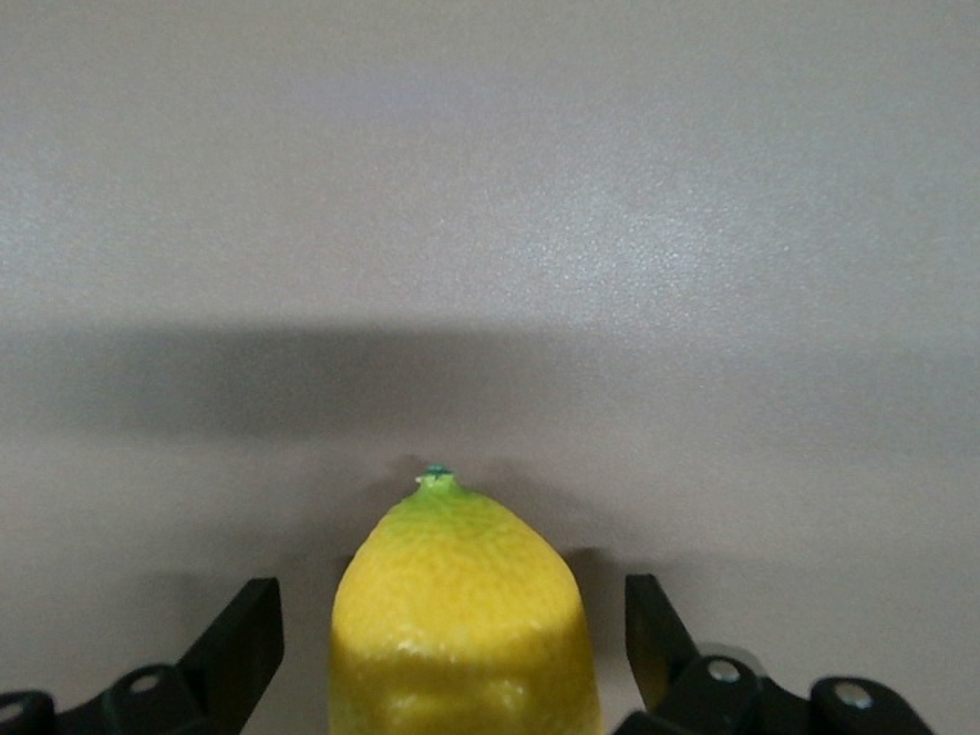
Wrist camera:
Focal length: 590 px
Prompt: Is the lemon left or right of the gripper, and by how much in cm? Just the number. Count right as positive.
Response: +0.4

